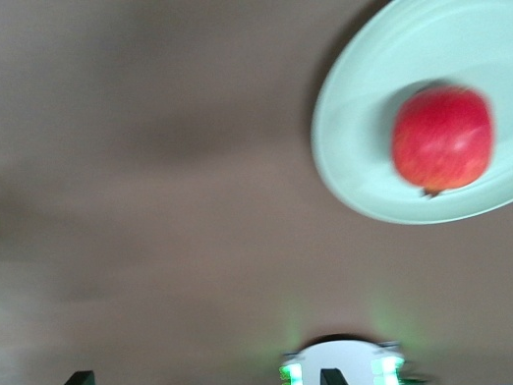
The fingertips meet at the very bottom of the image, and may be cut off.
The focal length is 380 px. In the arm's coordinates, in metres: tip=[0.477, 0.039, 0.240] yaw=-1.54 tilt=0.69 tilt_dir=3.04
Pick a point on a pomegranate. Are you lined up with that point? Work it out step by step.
Pomegranate: pixel (442, 138)
Where the gripper would land if it went straight down: (246, 107)
Offset right in the image: about 0.142 m
Offset up in the image: about 0.017 m (measured in the arm's xy plane; from this camera angle, the point appears below the landing spot)
Image right, in the arm's axes = (cos(yaw), sin(yaw)) = (cos(-1.54), sin(-1.54)) = (0.031, -1.000)
Image up, in the arm's axes = (-sin(yaw), cos(yaw)) = (1.000, 0.031)
Move = offset right * image right + offset up * image up = 0.142 * (0.031, -1.000) + 0.017 * (1.000, 0.031) = (0.021, -0.141) m
Goal = tip + move = (0.477, 0.039) + (0.021, -0.141) = (0.498, -0.102) m
Distance to move = sqrt(0.021^2 + (-0.141)^2) = 0.143 m
Lined up (within 0.02 m)? 0.143 >= 0.02, so no
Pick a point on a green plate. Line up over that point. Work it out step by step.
Green plate: pixel (379, 70)
Where the gripper would land if it went straight down: (246, 107)
Offset right in the image: about 0.104 m
Offset up in the image: about 0.038 m
Image right, in the arm's axes = (cos(yaw), sin(yaw)) = (cos(-1.54), sin(-1.54)) = (0.031, -1.000)
Image up, in the arm's axes = (-sin(yaw), cos(yaw)) = (1.000, 0.031)
Move = offset right * image right + offset up * image up = 0.104 * (0.031, -1.000) + 0.038 * (1.000, 0.031) = (0.041, -0.103) m
Goal = tip + move = (0.477, 0.039) + (0.041, -0.103) = (0.518, -0.064) m
Distance to move = sqrt(0.041^2 + (-0.103)^2) = 0.111 m
Already lined up (within 0.02 m)? 0.111 >= 0.02, so no
